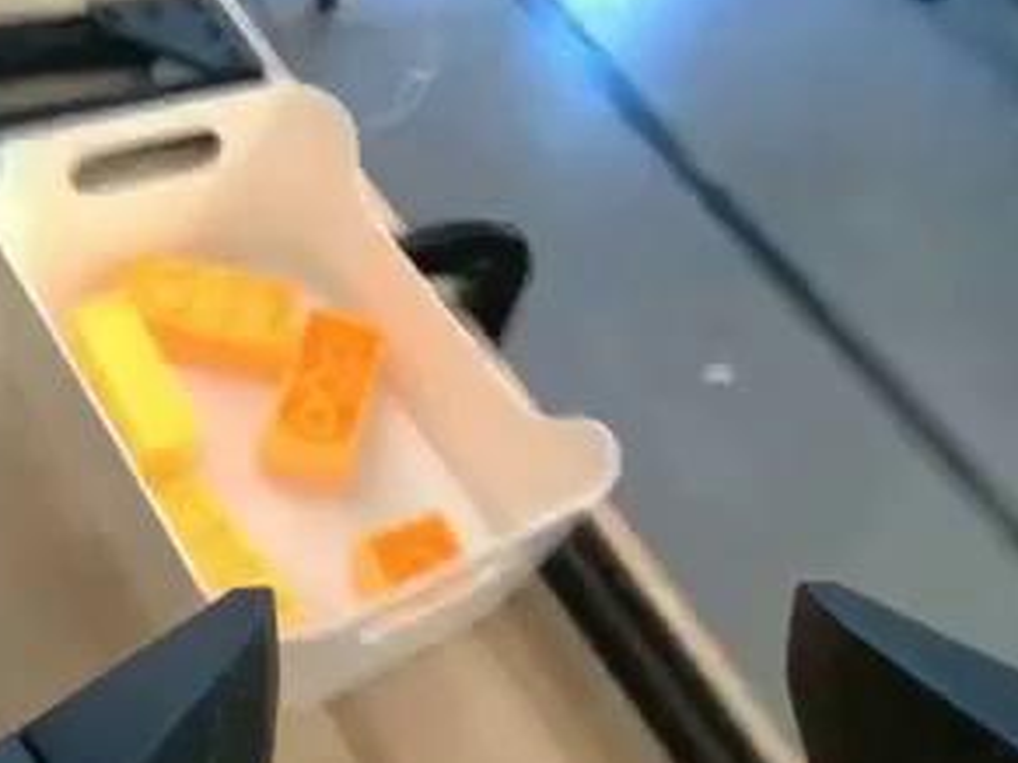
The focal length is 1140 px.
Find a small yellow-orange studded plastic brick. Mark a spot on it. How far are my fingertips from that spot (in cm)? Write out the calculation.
Where the fingertips would meet: pixel (546, 629), depth ≈ 10.9 cm
Small yellow-orange studded plastic brick: pixel (218, 309), depth ≈ 41.5 cm
Ahead = object depth - fingertip depth = 41.5 - 10.9 = 30.6 cm
Right of the fingertips ≈ -9.0 cm
Down from the fingertips ≈ -6.5 cm
Total distance = sqrt(ahead^2 + right^2 + down^2) = sqrt(30.6^2 + (-9.0)^2 + (-6.5)^2) = 32.6 cm
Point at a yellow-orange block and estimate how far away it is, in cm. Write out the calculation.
Location: (313, 446)
Opposite edges: (283, 390), (368, 411)
Apparent span = sqrt((368 - 283)^2 + (411 - 390)^2) = 88 px
Actual span ≈ 3.1 cm
Depth = focal length * actual span / apparent span = 1140 * 3.1 / 88 = 40.2 cm
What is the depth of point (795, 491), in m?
1.735
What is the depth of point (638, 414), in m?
1.737
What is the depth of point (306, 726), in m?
0.358
